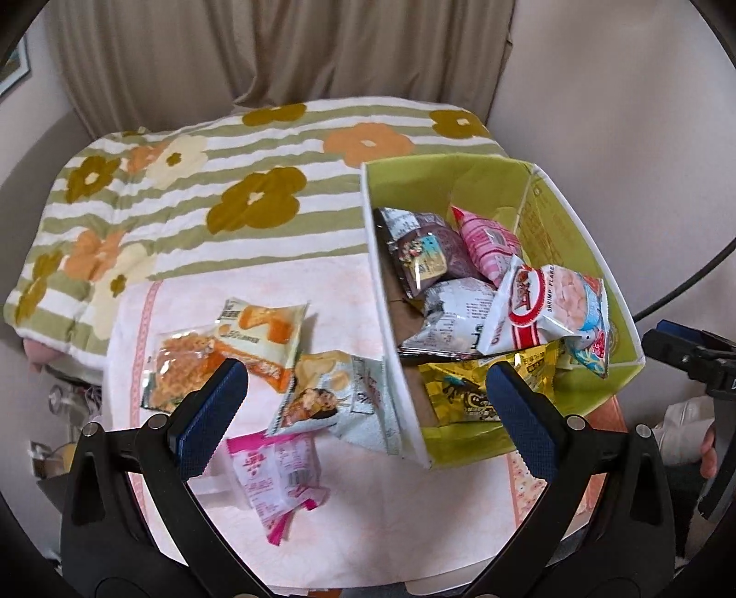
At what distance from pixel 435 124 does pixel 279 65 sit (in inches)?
29.10

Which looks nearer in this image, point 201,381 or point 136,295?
point 201,381

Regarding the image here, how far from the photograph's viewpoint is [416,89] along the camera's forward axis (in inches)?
45.78

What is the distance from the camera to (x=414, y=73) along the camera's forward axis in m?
1.08

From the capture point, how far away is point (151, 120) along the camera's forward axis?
3.295 ft

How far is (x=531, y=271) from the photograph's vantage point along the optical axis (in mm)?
227

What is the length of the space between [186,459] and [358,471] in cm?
24.8

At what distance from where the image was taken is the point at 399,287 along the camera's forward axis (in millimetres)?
356

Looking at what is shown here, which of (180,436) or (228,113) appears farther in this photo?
(228,113)

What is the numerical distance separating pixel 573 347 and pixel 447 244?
179mm

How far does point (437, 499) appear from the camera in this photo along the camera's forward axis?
0.23 m

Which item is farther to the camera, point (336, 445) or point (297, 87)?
point (297, 87)

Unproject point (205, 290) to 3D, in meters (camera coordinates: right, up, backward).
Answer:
(-0.234, -0.012, -0.358)

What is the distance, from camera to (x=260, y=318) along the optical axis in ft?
0.92

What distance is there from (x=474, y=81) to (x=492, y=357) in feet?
4.47

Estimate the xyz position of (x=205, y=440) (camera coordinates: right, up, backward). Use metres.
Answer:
(-0.051, -0.050, -0.067)

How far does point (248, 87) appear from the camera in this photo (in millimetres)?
1013
